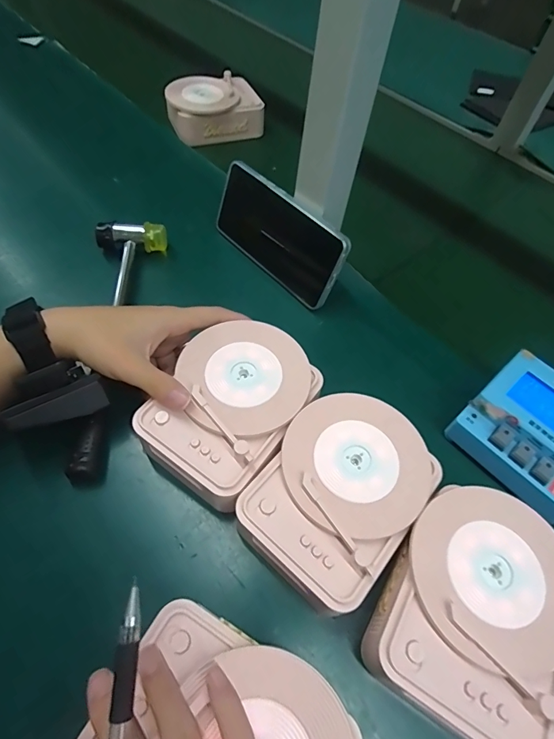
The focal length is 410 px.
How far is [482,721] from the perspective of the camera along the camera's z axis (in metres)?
0.215

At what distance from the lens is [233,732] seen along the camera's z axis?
0.186 meters

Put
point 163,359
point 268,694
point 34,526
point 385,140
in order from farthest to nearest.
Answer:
point 385,140, point 163,359, point 34,526, point 268,694

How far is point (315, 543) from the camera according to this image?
0.838 feet

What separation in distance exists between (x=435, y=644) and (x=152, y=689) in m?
0.153

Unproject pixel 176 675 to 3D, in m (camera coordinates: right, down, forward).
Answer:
(-0.052, 0.159, 0.212)

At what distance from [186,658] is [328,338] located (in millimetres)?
342

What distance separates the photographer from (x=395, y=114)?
1.983 ft

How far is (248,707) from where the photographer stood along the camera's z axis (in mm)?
206

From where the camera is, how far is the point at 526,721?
0.214 metres

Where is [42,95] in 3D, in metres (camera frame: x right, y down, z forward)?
(-0.476, -0.556, 0.830)

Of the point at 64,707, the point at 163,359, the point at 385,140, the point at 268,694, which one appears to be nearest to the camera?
the point at 268,694

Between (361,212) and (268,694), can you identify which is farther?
(361,212)

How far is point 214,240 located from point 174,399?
252 millimetres

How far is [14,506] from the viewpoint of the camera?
29.5cm

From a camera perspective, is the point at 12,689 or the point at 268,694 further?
the point at 12,689

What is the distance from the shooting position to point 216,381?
0.306m

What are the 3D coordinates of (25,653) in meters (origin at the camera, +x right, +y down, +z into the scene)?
(-0.164, 0.185, 0.267)

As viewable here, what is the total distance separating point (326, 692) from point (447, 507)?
0.420ft

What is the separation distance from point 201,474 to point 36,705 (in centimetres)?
16.9

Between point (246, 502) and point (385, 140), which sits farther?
point (385, 140)

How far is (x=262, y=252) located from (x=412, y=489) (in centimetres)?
40.5

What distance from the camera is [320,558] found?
0.825ft
